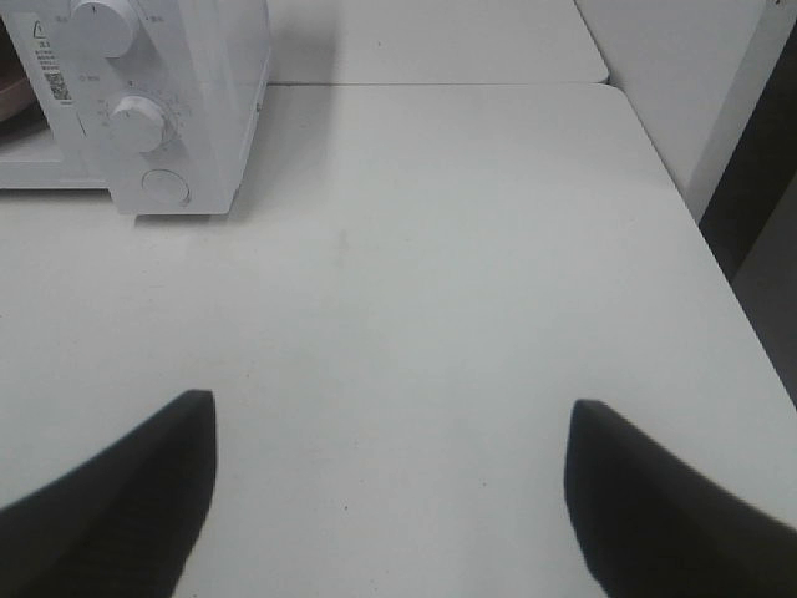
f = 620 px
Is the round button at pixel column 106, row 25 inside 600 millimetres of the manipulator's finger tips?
Yep
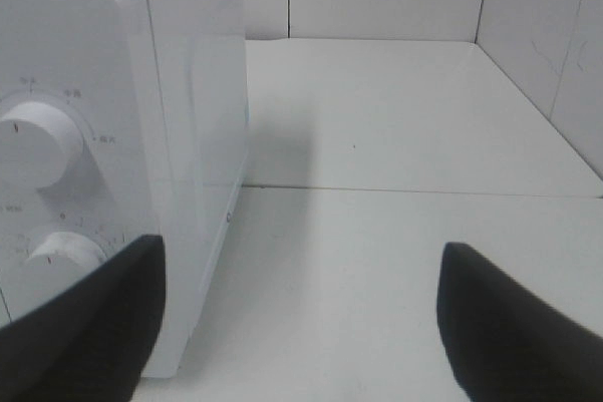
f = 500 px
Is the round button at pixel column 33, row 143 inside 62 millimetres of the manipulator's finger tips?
Nope
